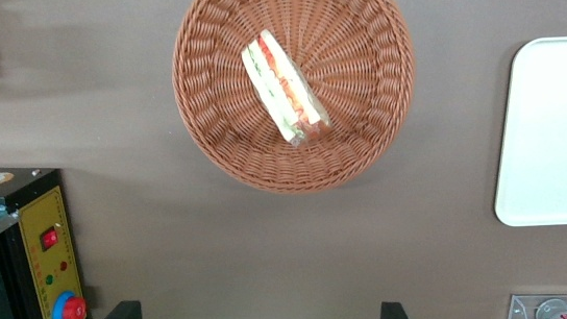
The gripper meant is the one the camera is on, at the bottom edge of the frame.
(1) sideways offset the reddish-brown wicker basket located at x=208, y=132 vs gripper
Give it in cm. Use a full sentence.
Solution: The left-right offset of the reddish-brown wicker basket located at x=208, y=132 with respect to the end effector is 9.9 centimetres left.
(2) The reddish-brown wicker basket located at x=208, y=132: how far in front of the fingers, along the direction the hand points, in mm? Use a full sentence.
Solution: In the pointing direction, the distance still to close between the jaws and the reddish-brown wicker basket located at x=208, y=132 is 384 millimetres.
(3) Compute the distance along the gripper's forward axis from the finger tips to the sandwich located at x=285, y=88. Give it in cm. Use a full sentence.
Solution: Along the gripper's pointing direction, the sandwich located at x=285, y=88 lies ahead of the fingertips by 31.5 centimetres.
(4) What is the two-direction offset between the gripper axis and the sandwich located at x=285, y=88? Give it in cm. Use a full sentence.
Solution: The in-plane displacement from the gripper axis to the sandwich located at x=285, y=88 amounts to 0.3 centimetres right and 10.4 centimetres up.
